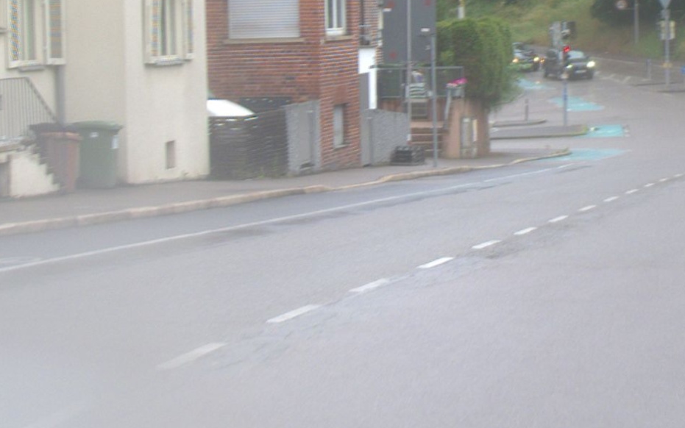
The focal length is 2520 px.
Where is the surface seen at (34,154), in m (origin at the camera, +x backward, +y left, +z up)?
(-34.66, 4.24, 0.82)

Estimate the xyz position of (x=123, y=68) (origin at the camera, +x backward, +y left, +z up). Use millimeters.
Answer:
(-40520, 3521, 2338)

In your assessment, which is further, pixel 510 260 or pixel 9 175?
pixel 9 175

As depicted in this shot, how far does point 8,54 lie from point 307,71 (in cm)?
1451

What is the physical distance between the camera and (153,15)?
1599 inches

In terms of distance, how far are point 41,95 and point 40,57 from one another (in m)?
0.60

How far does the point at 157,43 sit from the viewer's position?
4085cm

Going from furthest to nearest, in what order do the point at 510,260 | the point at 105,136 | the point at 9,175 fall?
the point at 105,136, the point at 9,175, the point at 510,260

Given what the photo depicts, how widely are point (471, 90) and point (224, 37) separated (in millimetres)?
24636

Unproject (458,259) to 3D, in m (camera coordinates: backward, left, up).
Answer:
(-22.90, -1.04, -0.41)

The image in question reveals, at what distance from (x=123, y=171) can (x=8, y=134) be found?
620 centimetres

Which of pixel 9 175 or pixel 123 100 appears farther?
pixel 123 100

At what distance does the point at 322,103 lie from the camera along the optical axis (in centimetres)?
4942

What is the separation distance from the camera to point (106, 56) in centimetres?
4054

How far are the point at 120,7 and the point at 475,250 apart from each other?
17.7m

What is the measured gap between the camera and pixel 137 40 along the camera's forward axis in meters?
40.4

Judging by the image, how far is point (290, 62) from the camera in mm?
51276

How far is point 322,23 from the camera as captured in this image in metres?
51.1

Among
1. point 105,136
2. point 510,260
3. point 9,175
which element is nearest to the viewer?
point 510,260

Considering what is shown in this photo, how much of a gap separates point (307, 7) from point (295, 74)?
4.52ft

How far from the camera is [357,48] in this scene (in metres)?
52.4

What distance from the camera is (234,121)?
45.2 m
